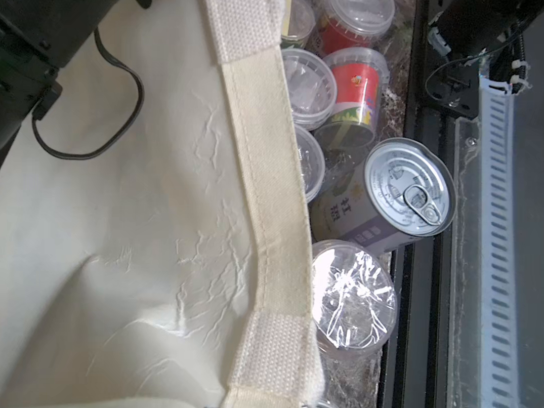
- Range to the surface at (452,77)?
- approx. 46 cm
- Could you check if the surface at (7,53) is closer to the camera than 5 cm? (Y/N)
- N
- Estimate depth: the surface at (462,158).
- approx. 43 cm
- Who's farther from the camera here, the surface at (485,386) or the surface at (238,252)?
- the surface at (485,386)
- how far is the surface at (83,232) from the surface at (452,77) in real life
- approx. 44 cm
